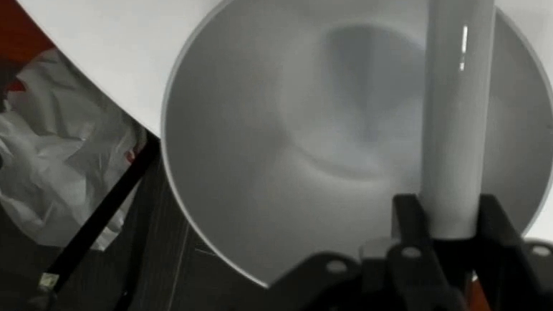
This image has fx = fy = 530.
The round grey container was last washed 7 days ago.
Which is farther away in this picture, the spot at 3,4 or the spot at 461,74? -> The spot at 3,4.
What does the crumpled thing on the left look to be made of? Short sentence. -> It looks like thin plastic, like a bag.
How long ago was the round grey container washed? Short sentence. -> It was last washed 7 days ago.
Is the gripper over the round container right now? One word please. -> Yes
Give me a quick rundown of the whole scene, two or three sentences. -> A black gripper at the bottom right is by a smooth grey cylinder that extends over a large grey bowl. The bowl sits on a white surface with a curved edge. Off to the left, a crumpled whitish bag lies near a thin black bar over a dark floor.
